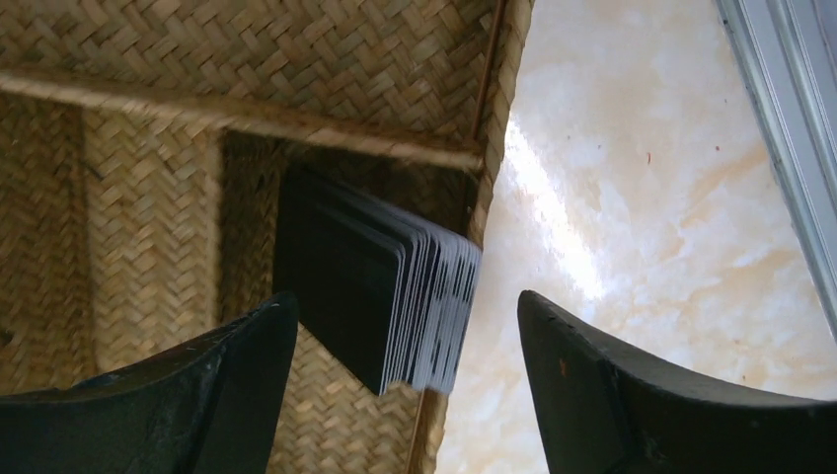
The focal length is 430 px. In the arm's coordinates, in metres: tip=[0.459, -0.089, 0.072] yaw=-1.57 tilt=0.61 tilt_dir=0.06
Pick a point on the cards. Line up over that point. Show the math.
Cards: at (345, 286)
Going straight down, the gripper lands at: (407, 298)
Gap right in the picture ≈ -0.021 m
Gap up in the picture ≈ 0.004 m
Picture right, in the arm's axes = (cos(yaw), sin(yaw)) = (cos(-1.57), sin(-1.57)) = (0.001, -1.000)
Picture up, in the arm's axes = (-sin(yaw), cos(yaw)) = (1.000, 0.001)
Move = gap right × picture right + gap up × picture up = -0.021 × (0.001, -1.000) + 0.004 × (1.000, 0.001) = (0.004, 0.021) m
Goal = tip + move = (0.459, -0.089) + (0.004, 0.021) = (0.463, -0.068) m
Length of the move = √(0.004² + 0.021²) = 0.021 m
Already lined up (within 0.02 m)? 0.021 ≥ 0.02, so no
